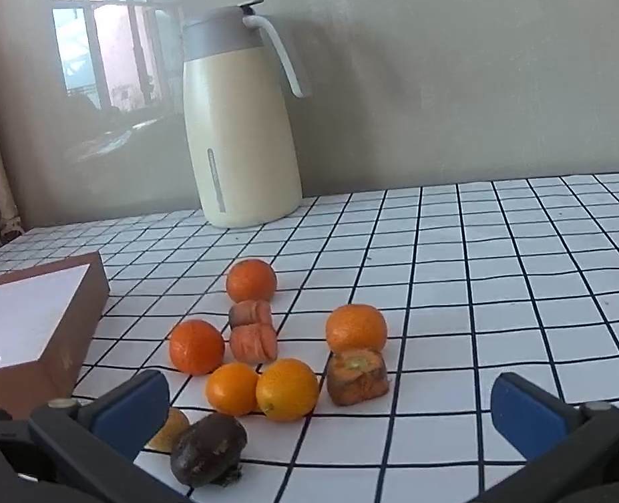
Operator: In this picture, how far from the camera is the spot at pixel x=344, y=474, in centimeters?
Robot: It's about 22.4 cm away.
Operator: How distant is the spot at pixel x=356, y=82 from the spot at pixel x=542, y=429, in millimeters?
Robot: About 613 mm apart.
